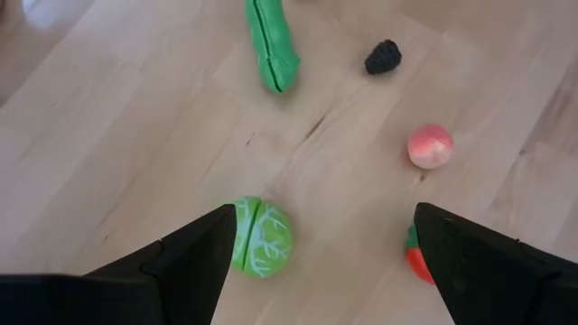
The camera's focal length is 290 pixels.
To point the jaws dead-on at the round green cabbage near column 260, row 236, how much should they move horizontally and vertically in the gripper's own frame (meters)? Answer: 0.029m left / 0.044m down
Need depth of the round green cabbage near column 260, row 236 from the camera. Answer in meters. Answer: 0.174m
